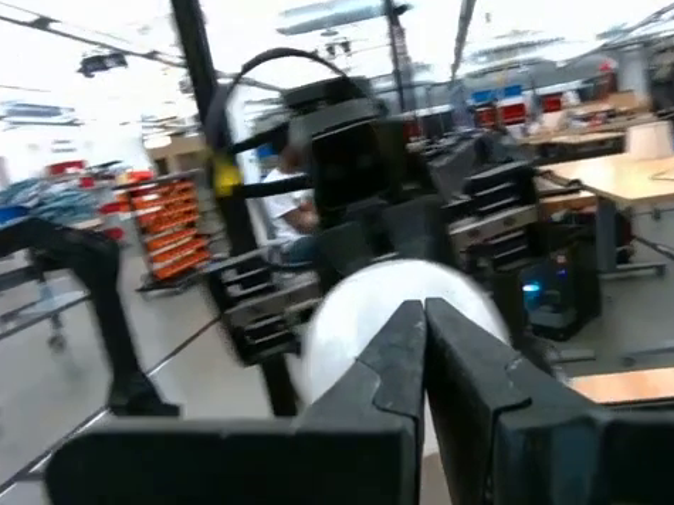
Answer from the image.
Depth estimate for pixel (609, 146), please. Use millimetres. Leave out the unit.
3163
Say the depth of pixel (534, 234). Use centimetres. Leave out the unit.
24
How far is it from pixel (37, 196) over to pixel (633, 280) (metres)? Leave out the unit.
4.17
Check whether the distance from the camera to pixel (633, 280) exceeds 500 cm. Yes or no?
no
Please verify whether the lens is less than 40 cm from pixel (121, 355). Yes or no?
no
